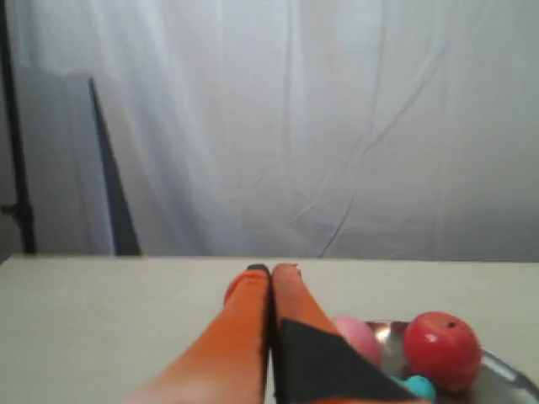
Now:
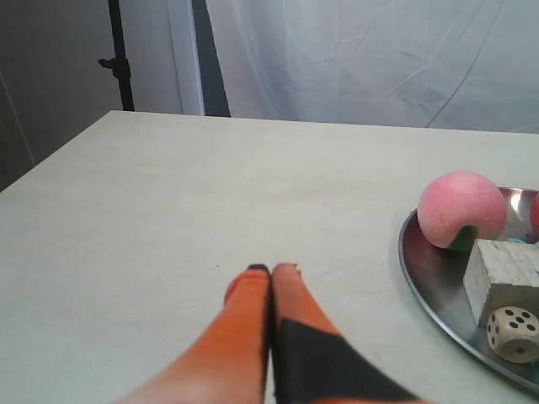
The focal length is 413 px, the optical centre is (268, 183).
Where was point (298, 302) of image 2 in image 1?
on the gripper
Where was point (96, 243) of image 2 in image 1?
out of view
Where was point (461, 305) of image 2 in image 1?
out of view
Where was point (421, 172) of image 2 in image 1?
hidden
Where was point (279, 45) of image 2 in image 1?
[185, 188]
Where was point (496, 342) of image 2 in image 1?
out of view
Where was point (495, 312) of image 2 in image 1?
out of view
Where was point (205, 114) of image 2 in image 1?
[114, 249]
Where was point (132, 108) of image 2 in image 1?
[34, 251]
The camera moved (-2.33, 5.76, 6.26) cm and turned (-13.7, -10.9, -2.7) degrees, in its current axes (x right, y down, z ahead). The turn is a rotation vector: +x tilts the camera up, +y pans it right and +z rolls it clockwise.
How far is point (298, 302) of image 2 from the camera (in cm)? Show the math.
Match in image 1: it moves with the camera, so can't triangulate
Depth ≈ 9.2 cm
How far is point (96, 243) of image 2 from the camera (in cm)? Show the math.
Match in image 1: out of view, so can't triangulate
Depth ≈ 43.1 cm
